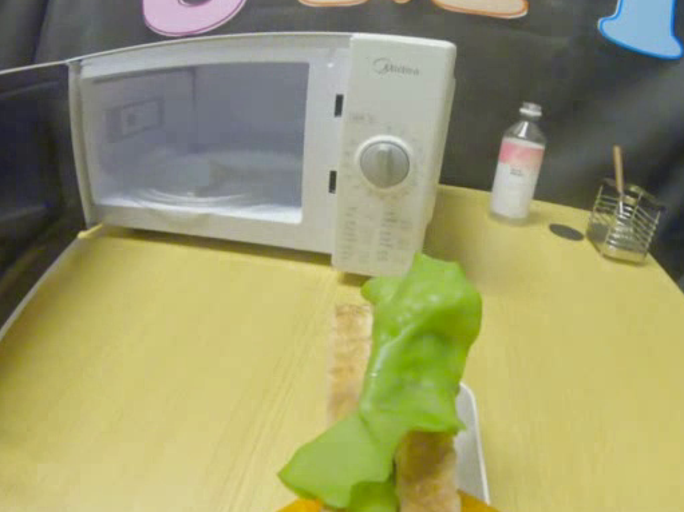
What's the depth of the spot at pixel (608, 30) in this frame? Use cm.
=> about 49.1cm
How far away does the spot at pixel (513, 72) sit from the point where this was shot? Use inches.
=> about 22.6in
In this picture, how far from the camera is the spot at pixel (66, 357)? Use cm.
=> about 29.2cm
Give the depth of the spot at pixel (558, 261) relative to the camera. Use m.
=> about 0.479m
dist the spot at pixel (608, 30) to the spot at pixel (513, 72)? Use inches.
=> about 7.8in
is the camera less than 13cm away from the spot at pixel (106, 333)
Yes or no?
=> no
